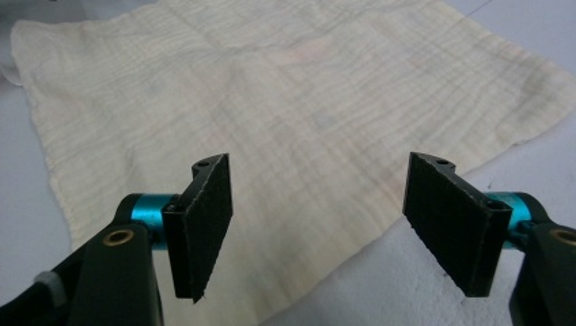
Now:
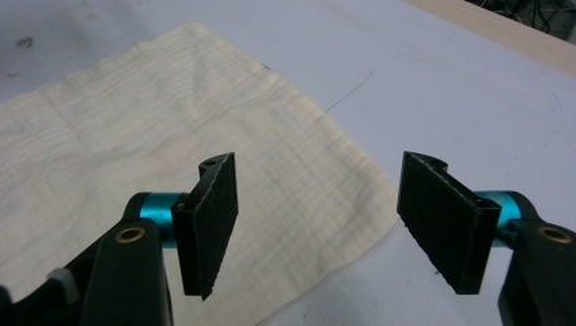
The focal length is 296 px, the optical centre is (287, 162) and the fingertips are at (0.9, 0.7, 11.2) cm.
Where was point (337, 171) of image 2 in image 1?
[493, 64]
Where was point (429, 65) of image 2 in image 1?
out of view
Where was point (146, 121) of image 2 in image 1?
[273, 25]
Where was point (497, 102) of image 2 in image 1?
out of view
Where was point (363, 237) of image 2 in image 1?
[544, 115]
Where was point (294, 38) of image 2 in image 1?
out of view
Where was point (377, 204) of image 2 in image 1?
[560, 84]
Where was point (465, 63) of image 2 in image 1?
out of view
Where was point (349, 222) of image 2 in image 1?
[524, 102]
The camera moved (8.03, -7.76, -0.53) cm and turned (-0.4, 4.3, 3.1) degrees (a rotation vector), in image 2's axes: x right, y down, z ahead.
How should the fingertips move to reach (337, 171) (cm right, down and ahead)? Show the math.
Same point in image 1: (493, 64)
Lens distortion: small
Without the rotation = (493, 64) rotated by (0.4, -4.3, -3.1) degrees = (457, 56)
Parallax in x = 457 - 337 = 120 px
Pixels from centre = 457 - 287 = 170 px
Depth = (focal length * move right - pixels from centre * move ahead) / parallax = (296 * 8.03 - 170 * (-0.53)) / 120 = (2376.88 - (-90.1)) / 120 = 2466.98 / 120 = 20.6 cm
Right of the camera = (x - centre x) * depth / focal length = (337 - 287) * 20.6 / 296 = 3.5 cm
Down from the camera = (y - centre y) * depth / focal length = (171 - 162) * 20.6 / 296 = 0.6 cm
From the fingertips = (right, down, depth) - fingertips = (3.5, 0.6, 20.6) - (0.9, 0.7, 11.2) = (2.6, -0.1, 9.4) cm
Is that point where the fingertips would close? no
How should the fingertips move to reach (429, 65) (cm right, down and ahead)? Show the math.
Same point in image 1: out of view, so can't triangulate
Depth: about 25.4 cm
Right of the camera = (x - centre x) * depth / focal length = (429 - 287) * 25.4 / 296 = 12.2 cm
Down from the camera = (y - centre y) * depth / focal length = (65 - 162) * 25.4 / 296 = -8.3 cm
From the fingertips = (right, down, depth) - fingertips = (12.2, -8.3, 25.4) - (0.9, 0.7, 11.2) = (11.3, -9.0, 14.2) cm
Is that point where the fingertips would close? no
